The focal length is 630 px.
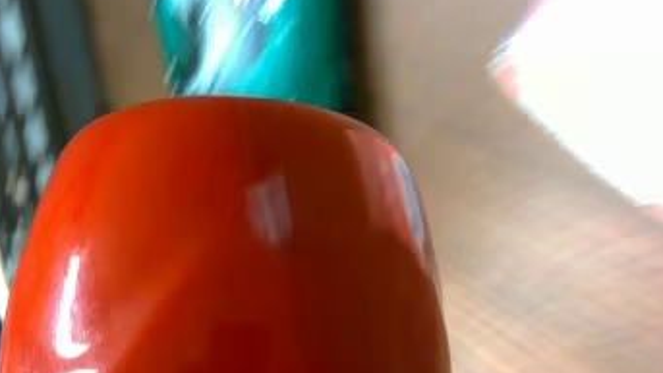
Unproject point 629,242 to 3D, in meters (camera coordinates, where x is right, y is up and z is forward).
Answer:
(0.076, -0.015, 0.178)

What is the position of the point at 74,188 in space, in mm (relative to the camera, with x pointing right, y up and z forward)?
(-33, 0, 76)

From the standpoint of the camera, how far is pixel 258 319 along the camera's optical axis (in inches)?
2.66

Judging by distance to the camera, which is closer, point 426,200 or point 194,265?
point 194,265

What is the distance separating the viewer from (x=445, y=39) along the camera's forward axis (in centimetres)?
19.9

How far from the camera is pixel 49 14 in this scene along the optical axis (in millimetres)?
395

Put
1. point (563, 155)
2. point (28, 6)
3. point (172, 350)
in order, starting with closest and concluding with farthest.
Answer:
point (172, 350), point (563, 155), point (28, 6)

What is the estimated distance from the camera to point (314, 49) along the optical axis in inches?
8.86

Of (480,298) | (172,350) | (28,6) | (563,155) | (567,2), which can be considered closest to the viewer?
(172,350)

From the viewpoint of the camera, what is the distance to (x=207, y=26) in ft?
0.85

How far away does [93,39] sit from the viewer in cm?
39.9

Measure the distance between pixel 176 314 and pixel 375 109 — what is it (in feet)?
0.56

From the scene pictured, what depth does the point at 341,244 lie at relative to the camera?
0.245 ft

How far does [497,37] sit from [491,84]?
0.01m

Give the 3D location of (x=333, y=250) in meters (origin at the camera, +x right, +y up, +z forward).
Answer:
(0.000, -0.007, 0.074)

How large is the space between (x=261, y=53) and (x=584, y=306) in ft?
0.45

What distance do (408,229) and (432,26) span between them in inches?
5.12

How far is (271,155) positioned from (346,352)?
0.081 ft

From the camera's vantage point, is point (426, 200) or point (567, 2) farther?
point (426, 200)

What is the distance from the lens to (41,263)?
73mm

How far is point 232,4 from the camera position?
0.24 m

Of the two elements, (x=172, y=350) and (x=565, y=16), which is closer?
(x=172, y=350)
